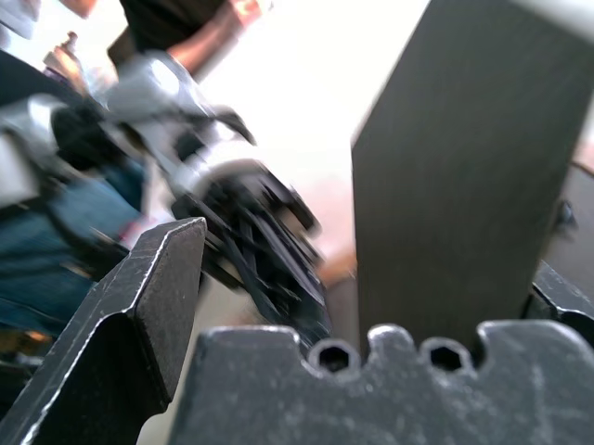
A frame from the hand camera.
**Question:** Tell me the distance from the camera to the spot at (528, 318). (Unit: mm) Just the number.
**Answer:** 65

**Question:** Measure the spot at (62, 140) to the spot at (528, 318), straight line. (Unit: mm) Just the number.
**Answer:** 313

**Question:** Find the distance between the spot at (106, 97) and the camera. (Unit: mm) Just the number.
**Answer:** 245

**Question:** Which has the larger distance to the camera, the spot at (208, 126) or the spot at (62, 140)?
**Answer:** spot at (62, 140)

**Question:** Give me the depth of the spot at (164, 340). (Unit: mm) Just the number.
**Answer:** 69

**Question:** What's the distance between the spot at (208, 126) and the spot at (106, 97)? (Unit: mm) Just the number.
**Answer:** 74

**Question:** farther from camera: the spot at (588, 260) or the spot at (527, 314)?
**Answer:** spot at (588, 260)

